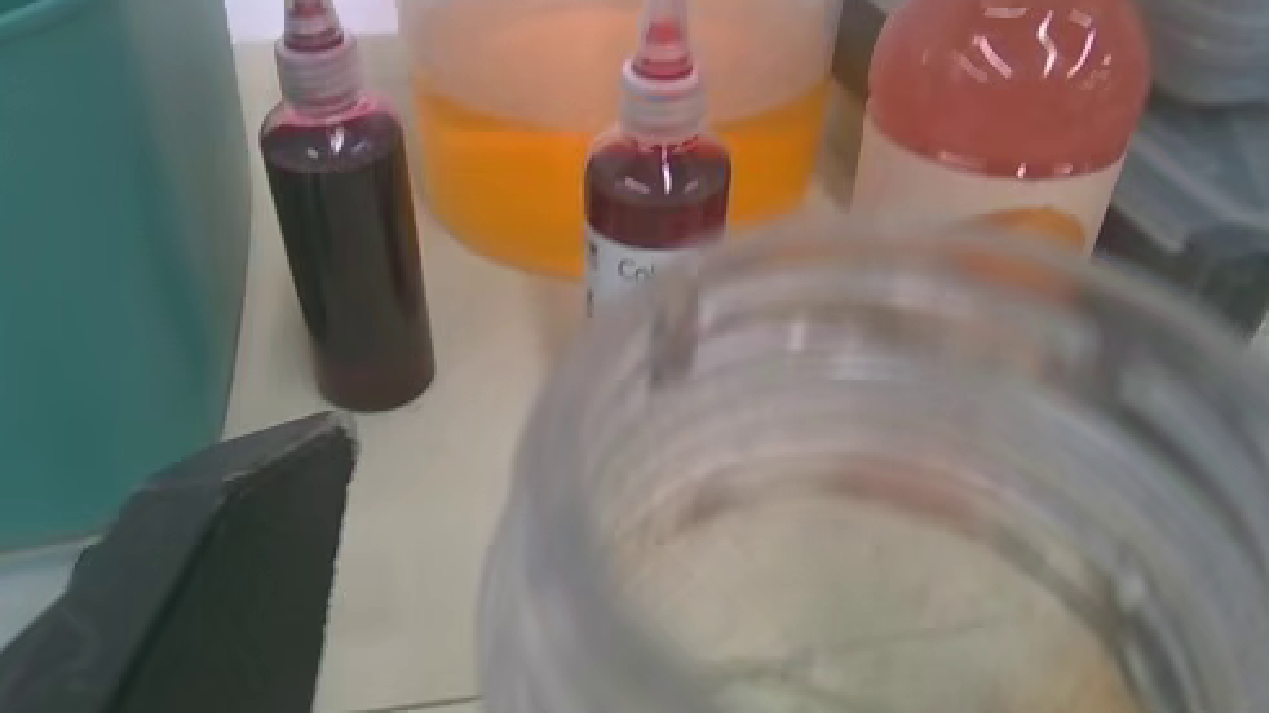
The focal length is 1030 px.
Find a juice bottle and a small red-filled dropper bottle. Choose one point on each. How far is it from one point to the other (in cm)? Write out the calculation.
Juice bottle: at (1009, 81), depth ~ 22.0 cm
Small red-filled dropper bottle: at (337, 158), depth ~ 26.6 cm
Difference across the image ~ 15.8 cm
Depth difference = 26.6 - 22.0 = 4.6 cm
Distance = sqrt(difference across the image**2 + depth difference**2) = sqrt(15.8**2 + 4.6**2) = 16.5 cm
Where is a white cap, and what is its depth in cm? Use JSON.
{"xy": [319, 68], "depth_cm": 25.7}
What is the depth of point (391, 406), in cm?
31.7
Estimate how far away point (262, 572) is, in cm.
7.2
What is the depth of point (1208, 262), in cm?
23.9
